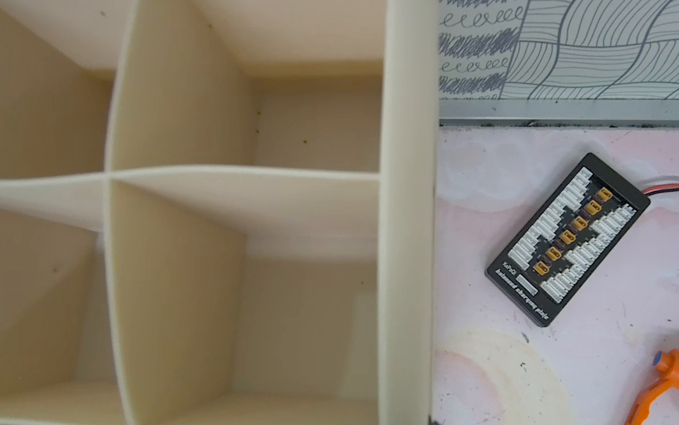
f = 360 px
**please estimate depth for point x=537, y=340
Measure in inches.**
11.6

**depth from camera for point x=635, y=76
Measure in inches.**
12.3

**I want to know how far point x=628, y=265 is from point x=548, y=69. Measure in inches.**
7.2

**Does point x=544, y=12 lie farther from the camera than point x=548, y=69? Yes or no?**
no

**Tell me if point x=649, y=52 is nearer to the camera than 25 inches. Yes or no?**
yes

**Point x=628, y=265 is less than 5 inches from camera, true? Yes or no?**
no

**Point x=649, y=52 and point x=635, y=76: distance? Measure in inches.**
1.3

